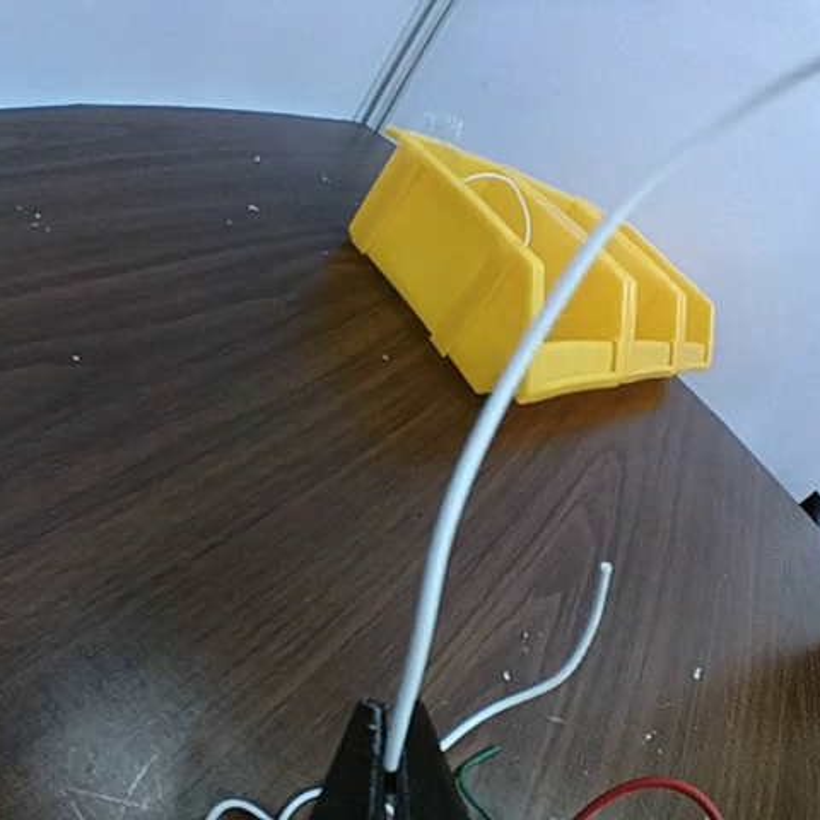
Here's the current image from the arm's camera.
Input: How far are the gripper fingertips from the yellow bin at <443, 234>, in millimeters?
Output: Measured at the fingertips, my distance to the yellow bin at <443, 234> is 260 mm.
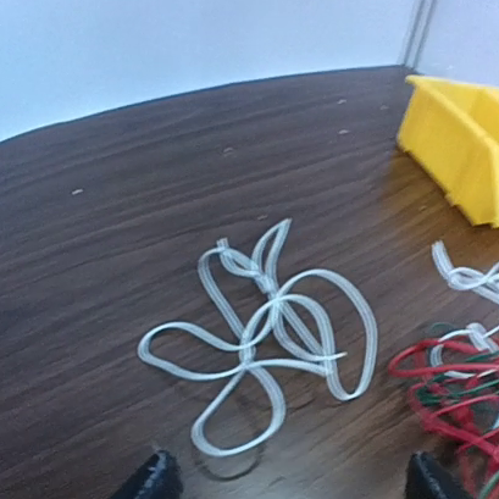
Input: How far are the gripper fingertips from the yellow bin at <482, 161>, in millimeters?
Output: Measured at the fingertips, my distance to the yellow bin at <482, 161> is 313 mm.
